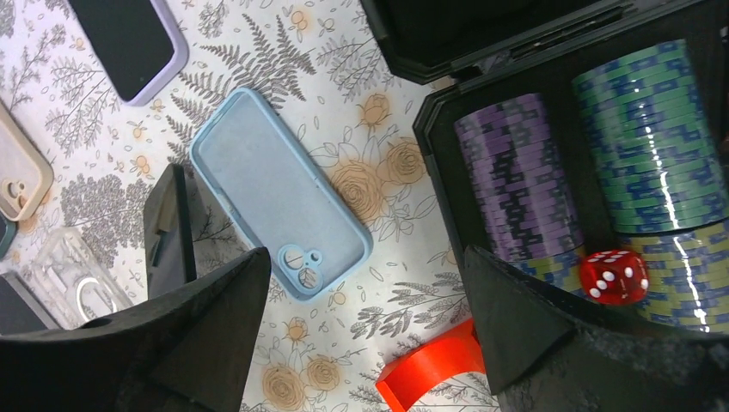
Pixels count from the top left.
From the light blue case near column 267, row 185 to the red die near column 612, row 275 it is 0.22 m.
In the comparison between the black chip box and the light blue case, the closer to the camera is the black chip box.
